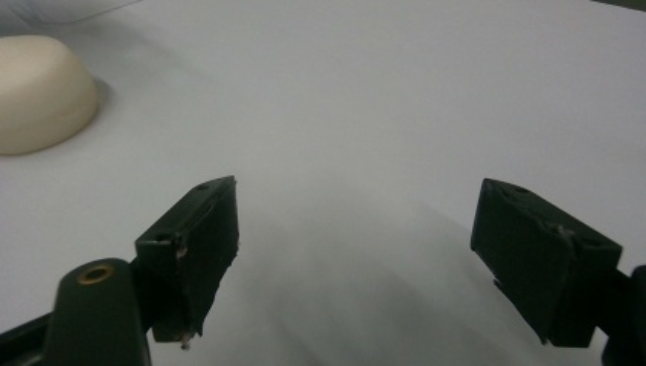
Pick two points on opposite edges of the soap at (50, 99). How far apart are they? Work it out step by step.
True size ≈ 5.8 cm
Edges: (50, 37), (50, 147)
Size in pixels = 147 − 37 = 110 px
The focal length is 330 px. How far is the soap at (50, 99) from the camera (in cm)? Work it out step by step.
Distance = focal length × true size / size in pixels = 330 × 5.8 / 110 = 17.4 cm
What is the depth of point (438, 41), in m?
0.270
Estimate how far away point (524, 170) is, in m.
0.180
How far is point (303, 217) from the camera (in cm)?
15.8
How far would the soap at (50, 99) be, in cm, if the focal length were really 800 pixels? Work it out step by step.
Distance = focal length × true size / size in pixels = 800 × 5.8 / 110 = 42.2 cm
